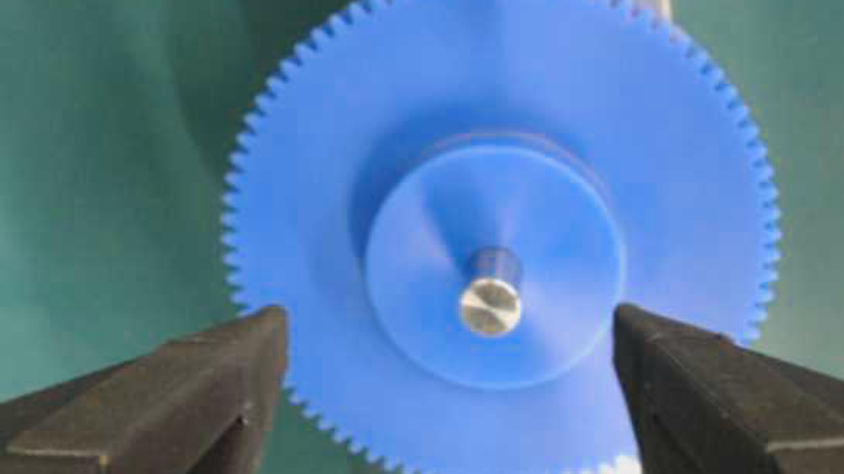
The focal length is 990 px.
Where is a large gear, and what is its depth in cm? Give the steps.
Pixel: (496, 219)
Edge pixels: (303, 403), (688, 39)
Size in pixels = √((688 − 303)² + (403 − 39)²) = 530 px
Real size ≈ 12.4 cm
Depth = focal length × real size / size in pixels = 990 × 12.4 / 530 = 23.2 cm
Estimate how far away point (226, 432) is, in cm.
14.2
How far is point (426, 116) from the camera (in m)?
0.21
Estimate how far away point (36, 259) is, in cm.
28.8
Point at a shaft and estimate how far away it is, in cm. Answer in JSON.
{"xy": [490, 307], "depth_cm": 19.9}
